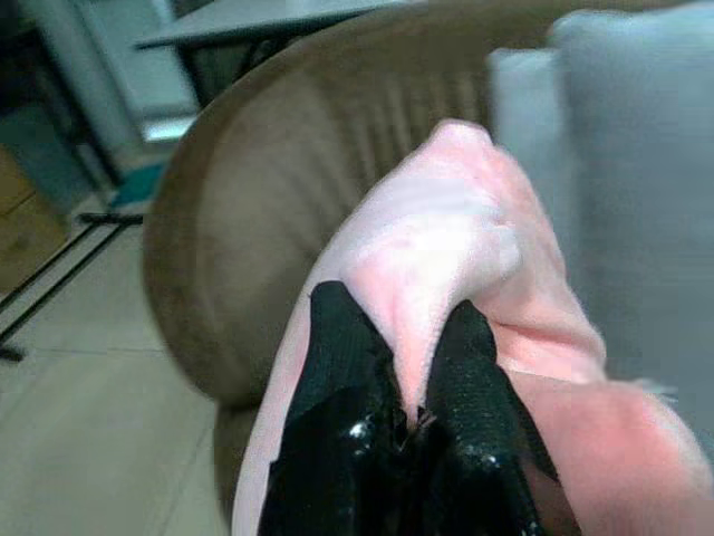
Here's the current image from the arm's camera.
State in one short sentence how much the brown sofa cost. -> I can't tell the sofa's price from a photo.
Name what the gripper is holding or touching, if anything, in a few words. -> soft pink fabric
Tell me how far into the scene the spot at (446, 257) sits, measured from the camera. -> 7.5 cm.
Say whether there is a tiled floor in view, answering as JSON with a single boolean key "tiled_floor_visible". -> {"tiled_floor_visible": true}
